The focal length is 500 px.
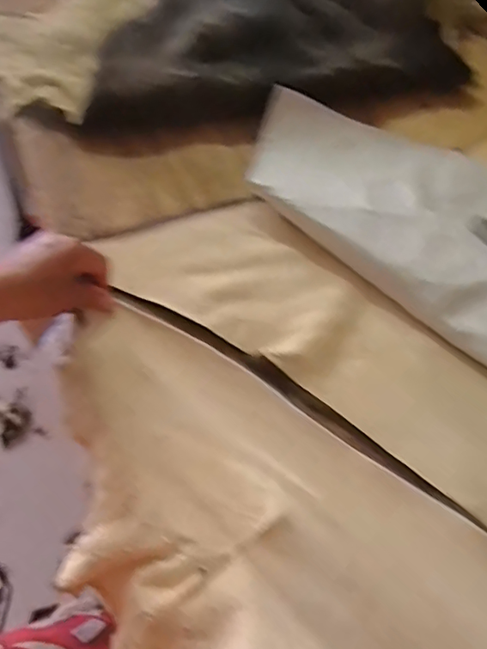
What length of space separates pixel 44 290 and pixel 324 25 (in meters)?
0.48

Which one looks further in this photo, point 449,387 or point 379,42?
point 379,42

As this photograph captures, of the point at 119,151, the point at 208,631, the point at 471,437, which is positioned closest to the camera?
the point at 208,631

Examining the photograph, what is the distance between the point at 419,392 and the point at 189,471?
8.32 inches

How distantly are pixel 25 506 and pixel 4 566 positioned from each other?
12.9cm

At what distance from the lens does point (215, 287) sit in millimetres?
471

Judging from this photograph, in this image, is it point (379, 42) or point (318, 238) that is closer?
point (318, 238)

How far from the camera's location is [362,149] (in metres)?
0.57

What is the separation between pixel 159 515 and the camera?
360 mm

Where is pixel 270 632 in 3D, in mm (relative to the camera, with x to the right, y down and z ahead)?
(17, 195, 315)

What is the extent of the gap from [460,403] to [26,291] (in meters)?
0.37

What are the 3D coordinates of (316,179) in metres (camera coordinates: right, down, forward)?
(0.076, -0.151, 0.529)

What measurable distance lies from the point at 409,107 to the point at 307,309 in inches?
13.08

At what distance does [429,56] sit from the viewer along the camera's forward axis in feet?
2.09

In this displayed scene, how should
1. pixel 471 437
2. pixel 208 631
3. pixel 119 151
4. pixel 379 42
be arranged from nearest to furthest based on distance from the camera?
1. pixel 208 631
2. pixel 471 437
3. pixel 119 151
4. pixel 379 42

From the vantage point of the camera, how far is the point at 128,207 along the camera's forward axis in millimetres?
513

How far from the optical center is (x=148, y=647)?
13.02 inches

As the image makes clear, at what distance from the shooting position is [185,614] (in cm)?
32.8

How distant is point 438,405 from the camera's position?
435mm

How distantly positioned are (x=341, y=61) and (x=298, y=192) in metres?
0.21

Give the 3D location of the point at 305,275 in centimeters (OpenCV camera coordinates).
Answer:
(5.9, -4.7, 48.5)

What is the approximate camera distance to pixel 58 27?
2.001 ft
